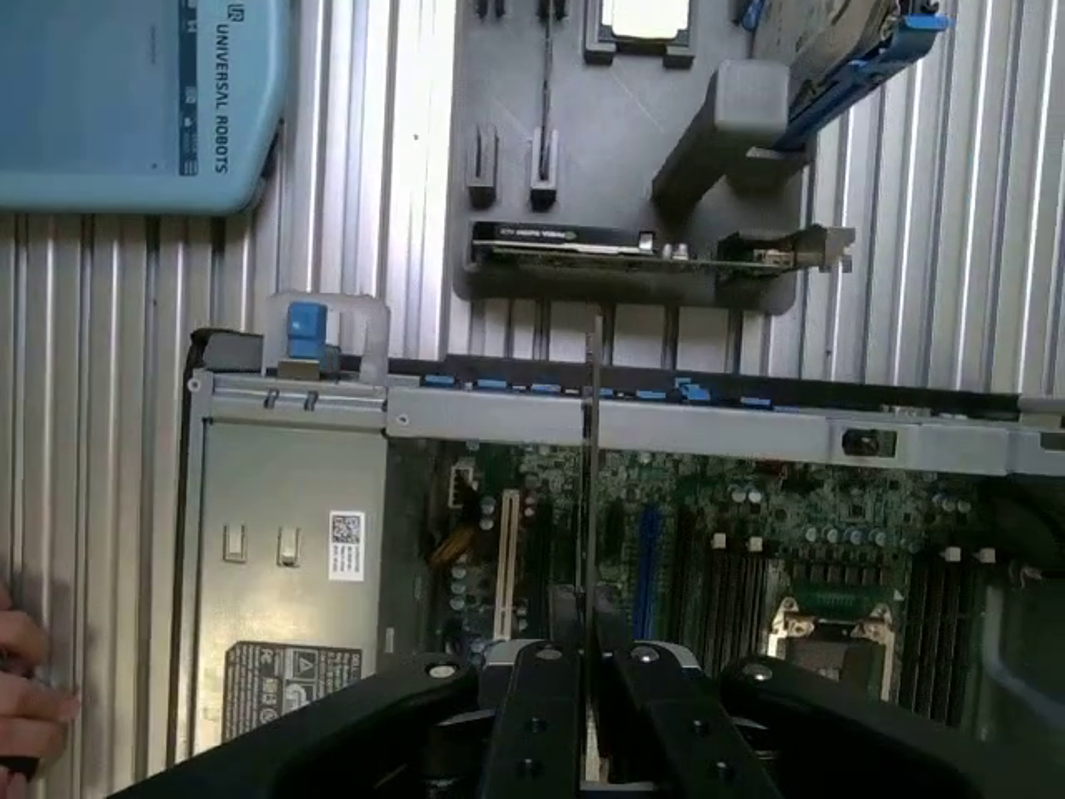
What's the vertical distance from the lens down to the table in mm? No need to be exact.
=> about 405mm
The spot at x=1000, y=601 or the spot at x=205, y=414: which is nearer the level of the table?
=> the spot at x=1000, y=601
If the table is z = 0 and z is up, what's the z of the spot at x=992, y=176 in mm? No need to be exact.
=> about 0mm
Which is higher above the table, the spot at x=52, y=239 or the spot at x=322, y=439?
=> the spot at x=322, y=439
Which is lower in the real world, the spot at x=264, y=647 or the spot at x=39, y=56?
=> the spot at x=39, y=56
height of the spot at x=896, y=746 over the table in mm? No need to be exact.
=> about 326mm
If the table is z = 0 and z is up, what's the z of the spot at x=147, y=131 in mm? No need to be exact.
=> about 35mm
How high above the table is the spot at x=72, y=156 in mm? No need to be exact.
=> about 36mm
